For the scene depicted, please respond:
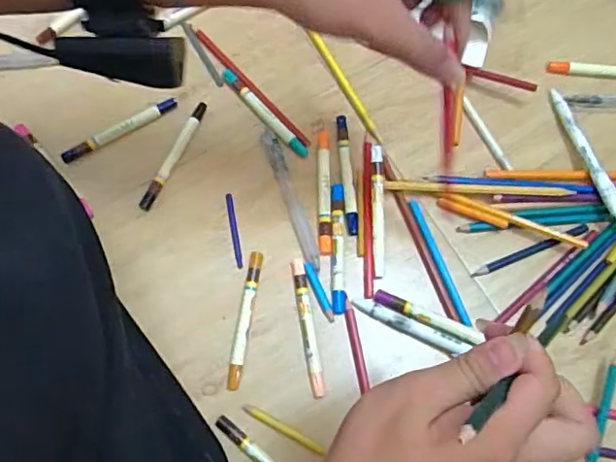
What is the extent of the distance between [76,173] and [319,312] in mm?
239

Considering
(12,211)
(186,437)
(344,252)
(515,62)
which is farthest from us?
(515,62)

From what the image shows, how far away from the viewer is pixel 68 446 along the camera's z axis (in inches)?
12.85

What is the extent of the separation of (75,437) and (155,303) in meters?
0.146

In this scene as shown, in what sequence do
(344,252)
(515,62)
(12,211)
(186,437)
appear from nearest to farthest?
1. (12,211)
2. (186,437)
3. (344,252)
4. (515,62)

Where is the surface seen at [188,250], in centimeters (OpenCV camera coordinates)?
(-9.9, 1.7, 47.4)

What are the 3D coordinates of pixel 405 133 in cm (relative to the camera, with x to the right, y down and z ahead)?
(8.7, -8.7, 50.6)

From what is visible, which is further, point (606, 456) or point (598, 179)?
point (598, 179)

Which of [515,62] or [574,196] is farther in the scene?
[515,62]

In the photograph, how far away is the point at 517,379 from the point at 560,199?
0.855 ft

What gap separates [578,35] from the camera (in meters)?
0.542

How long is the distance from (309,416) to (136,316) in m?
0.158

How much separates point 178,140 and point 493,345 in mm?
329

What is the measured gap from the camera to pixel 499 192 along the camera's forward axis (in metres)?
0.483

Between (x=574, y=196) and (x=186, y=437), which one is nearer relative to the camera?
(x=186, y=437)

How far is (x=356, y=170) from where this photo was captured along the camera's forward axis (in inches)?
19.32

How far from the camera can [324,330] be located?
1.486 ft

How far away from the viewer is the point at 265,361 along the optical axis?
1.472 ft

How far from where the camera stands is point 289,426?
0.430 m

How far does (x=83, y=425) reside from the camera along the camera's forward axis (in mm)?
327

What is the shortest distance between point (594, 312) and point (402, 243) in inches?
6.39

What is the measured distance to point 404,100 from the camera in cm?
51.5

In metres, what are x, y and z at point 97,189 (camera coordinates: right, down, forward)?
(-0.179, -0.035, 0.483)
